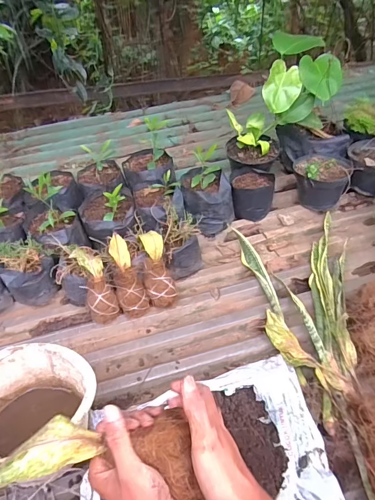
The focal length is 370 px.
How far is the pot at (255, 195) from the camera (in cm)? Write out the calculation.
Edge pixels: (252, 169), (252, 221)
True size ≈ 16.7 cm
Apparent size = 221 − 169 = 52 px
Distance = focal length × true size / apparent size = 370 × 16.7 / 52 = 118.8 cm
